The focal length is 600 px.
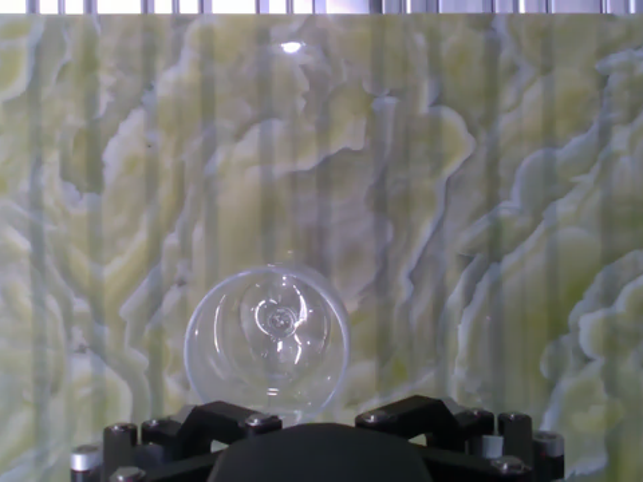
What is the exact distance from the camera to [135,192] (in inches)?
16.64

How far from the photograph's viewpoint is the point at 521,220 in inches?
16.70

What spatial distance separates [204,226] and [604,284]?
284 millimetres

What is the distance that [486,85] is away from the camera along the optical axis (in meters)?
0.42

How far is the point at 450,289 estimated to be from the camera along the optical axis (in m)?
0.42

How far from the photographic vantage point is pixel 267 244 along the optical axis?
424 millimetres

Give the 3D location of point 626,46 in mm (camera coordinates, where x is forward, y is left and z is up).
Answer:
(424, -215, 137)

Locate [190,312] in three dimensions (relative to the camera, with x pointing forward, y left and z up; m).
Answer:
(0.424, 0.091, -0.050)

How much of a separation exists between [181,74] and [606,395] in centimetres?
37.3

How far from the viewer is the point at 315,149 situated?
1.390 ft

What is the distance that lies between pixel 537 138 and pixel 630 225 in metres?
0.09

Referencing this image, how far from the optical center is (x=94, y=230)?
42.2 cm

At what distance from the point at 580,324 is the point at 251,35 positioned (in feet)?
1.01

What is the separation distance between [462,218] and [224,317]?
181mm

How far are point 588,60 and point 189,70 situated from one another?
0.28m

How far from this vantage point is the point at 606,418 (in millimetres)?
425

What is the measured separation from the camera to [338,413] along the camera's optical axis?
1.391ft

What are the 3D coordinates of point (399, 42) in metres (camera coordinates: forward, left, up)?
(0.423, -0.055, 0.140)
